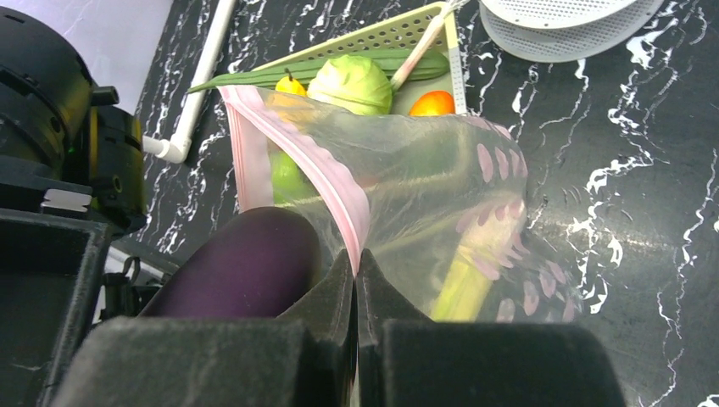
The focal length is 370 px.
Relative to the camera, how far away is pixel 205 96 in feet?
2.240

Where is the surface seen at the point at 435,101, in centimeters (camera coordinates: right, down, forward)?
(8.8, -12.3, 42.7)

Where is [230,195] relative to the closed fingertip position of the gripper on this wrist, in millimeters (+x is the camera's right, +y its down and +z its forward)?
(-215, -39, 464)

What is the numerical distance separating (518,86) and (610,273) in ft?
0.760

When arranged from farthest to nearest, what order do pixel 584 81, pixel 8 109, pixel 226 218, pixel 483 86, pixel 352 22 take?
pixel 226 218 > pixel 352 22 > pixel 483 86 > pixel 584 81 > pixel 8 109

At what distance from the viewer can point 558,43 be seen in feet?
1.373

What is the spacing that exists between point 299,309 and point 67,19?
2.880 feet

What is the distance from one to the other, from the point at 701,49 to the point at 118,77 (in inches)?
37.37

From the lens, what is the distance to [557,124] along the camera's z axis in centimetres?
41.2

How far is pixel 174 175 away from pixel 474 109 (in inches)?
21.44

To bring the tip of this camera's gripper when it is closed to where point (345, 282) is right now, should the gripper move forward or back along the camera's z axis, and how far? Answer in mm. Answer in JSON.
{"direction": "back", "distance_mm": 45}

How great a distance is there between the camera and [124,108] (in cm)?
78.7

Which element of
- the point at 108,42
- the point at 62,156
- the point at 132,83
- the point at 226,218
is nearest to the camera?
the point at 62,156

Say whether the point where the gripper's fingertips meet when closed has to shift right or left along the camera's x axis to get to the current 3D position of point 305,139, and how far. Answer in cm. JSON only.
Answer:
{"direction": "left", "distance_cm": 1.9}

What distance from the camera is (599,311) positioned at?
0.362 m

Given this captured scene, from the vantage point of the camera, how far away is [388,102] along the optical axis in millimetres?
434

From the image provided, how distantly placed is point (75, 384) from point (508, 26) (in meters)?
0.497

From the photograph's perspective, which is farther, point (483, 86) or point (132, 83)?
point (132, 83)

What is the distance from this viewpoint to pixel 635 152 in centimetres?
37.4

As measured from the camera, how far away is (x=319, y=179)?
0.417 ft

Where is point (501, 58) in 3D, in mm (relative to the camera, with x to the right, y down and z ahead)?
(176, -185, 454)

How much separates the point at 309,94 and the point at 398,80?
0.374 feet

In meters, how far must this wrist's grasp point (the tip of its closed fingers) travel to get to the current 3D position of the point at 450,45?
0.328

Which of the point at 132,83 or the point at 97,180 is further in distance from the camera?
the point at 132,83

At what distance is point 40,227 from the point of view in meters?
0.082

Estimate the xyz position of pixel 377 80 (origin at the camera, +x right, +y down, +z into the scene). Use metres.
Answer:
(0.020, -0.143, 0.416)

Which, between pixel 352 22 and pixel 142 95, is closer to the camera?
pixel 352 22
